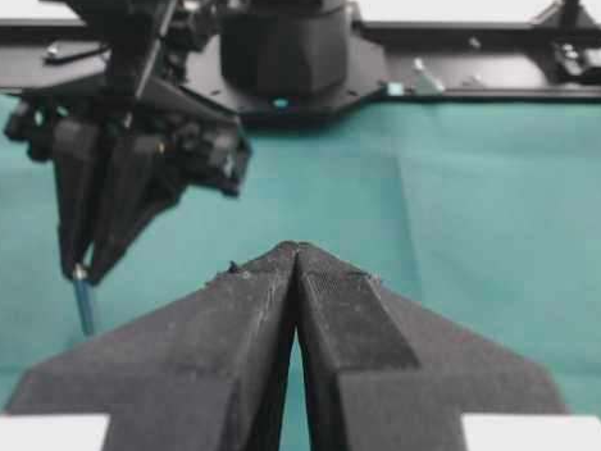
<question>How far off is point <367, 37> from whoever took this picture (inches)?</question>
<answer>31.3 in from the camera.</answer>
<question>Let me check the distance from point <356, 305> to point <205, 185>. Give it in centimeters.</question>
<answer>Somewhere around 32.0 cm.</answer>
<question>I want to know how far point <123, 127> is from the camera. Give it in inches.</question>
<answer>It's 14.9 in away.</answer>
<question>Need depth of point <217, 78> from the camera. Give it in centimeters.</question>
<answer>It's 71.8 cm away.</answer>
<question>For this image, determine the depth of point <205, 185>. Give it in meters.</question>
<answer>The depth is 0.399 m.</answer>
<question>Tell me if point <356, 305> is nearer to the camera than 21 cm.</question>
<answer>yes</answer>
